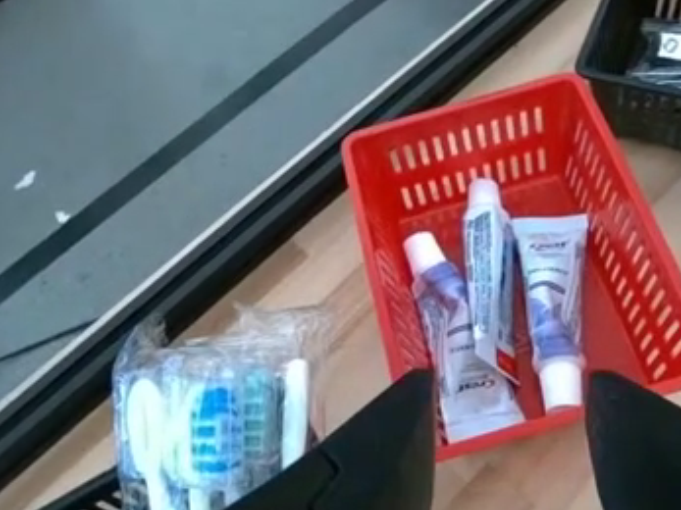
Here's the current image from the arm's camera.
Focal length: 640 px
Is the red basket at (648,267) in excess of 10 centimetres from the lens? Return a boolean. True
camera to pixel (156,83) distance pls 170.3 centimetres
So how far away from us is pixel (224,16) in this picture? 178.7 centimetres
